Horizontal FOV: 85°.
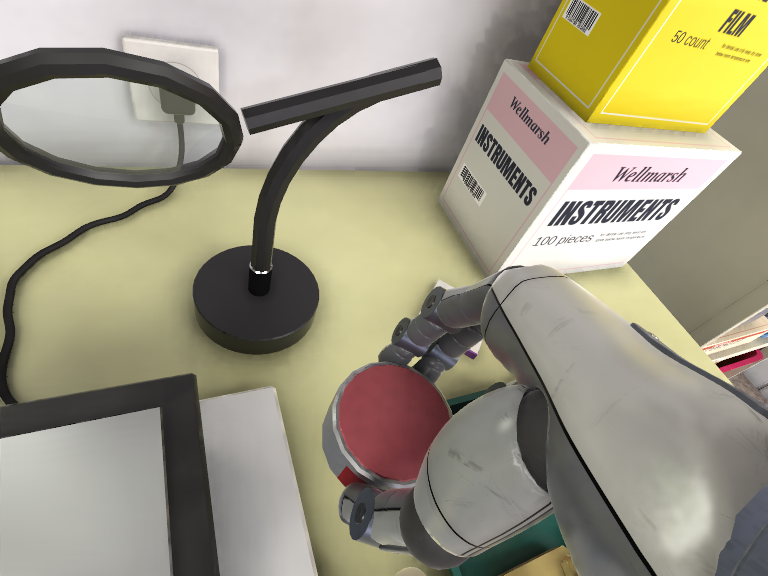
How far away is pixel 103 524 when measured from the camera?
173 millimetres

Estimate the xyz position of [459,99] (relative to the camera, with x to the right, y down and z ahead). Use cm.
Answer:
(10.4, -26.0, 57.9)

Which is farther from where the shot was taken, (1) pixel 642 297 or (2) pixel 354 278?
(1) pixel 642 297

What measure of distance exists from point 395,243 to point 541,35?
33.0cm

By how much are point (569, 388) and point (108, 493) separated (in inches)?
7.64

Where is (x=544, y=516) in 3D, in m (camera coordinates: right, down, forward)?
(0.036, 0.051, 0.094)

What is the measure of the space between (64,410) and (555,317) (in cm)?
21.9

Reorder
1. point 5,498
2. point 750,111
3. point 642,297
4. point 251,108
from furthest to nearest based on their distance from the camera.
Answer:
point 750,111 > point 642,297 > point 251,108 > point 5,498

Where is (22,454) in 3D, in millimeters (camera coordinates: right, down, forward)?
(-155, 71, 180)

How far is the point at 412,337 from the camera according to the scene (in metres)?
0.190

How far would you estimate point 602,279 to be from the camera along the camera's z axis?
2.005ft

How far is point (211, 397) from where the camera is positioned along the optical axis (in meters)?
0.350

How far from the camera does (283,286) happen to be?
0.410 meters

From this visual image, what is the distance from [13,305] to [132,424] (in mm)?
250

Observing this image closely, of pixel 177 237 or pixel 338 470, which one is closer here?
pixel 338 470

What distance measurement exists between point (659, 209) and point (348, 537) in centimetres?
52.5

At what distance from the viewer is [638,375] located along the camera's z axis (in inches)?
3.10

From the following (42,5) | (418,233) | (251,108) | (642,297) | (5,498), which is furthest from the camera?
(642,297)

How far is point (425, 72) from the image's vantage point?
275 mm

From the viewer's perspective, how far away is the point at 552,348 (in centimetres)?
9.7

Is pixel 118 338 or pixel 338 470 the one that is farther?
pixel 118 338

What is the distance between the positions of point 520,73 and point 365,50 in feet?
0.575

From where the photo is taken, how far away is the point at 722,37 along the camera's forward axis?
387mm
